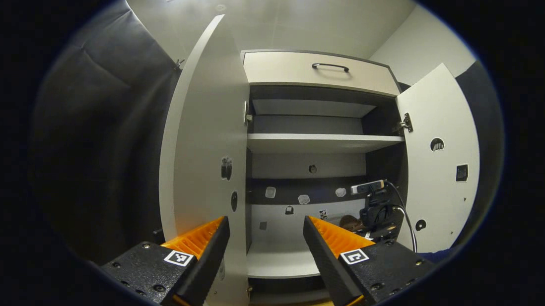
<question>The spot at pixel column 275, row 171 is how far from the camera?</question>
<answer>It's roughly 64.0cm from the lens.</answer>
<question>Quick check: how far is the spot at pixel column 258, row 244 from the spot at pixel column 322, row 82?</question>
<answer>approx 73.2cm</answer>
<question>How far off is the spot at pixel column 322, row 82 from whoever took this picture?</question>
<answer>Close to 40.5cm.</answer>
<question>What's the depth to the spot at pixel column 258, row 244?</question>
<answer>That's 58.1cm.</answer>
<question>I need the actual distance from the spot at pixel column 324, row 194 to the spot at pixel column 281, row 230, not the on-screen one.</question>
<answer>My estimate is 25.8cm.</answer>
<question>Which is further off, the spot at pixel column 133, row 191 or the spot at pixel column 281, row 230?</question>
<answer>The spot at pixel column 281, row 230 is the more distant one.</answer>
